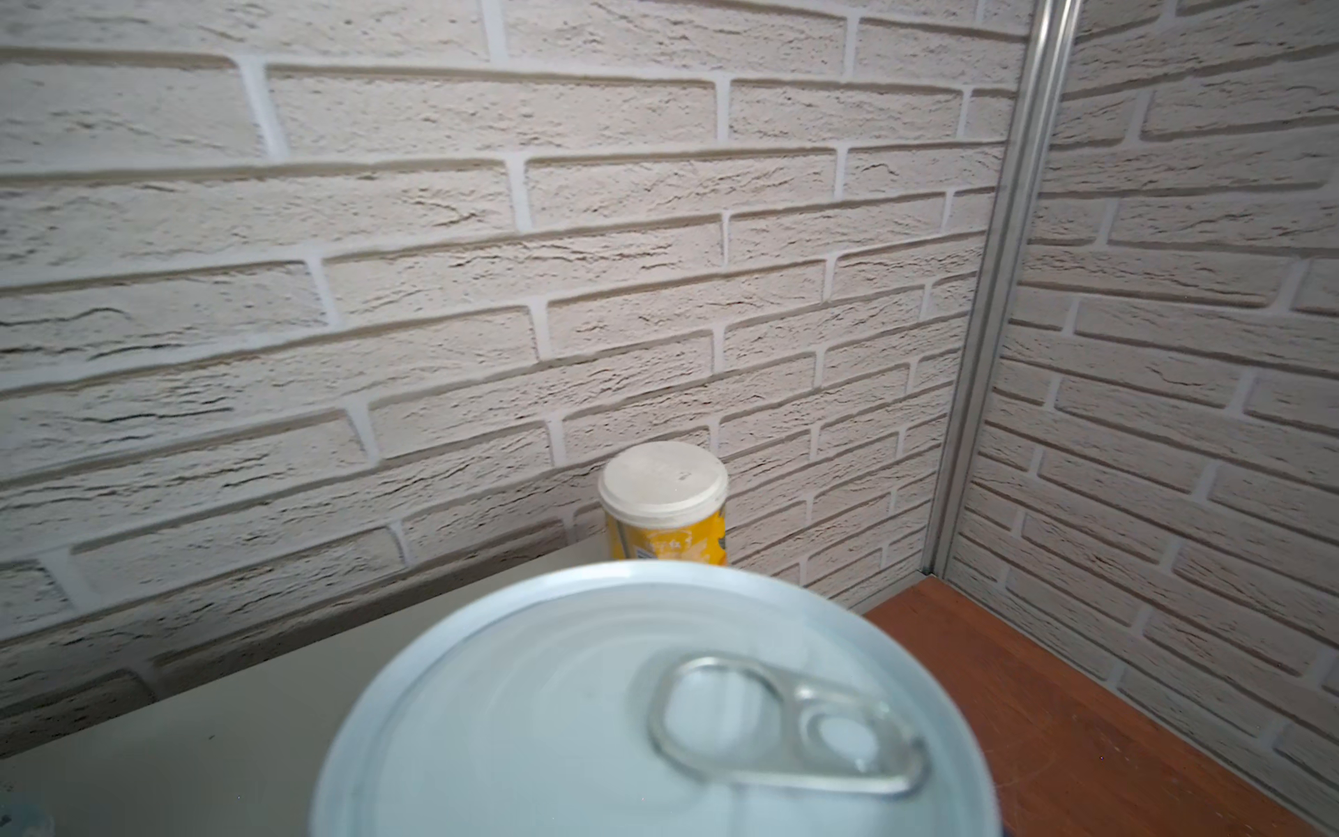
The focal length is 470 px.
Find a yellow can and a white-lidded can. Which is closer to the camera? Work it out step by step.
Yellow can: pixel (662, 483), depth ≈ 23.3 cm
White-lidded can: pixel (774, 748), depth ≈ 16.0 cm
Comparison: 16.0 < 23.3
Closer to the camera: white-lidded can
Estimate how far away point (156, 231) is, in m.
0.259
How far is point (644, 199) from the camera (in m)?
0.379
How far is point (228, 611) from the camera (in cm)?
34.4
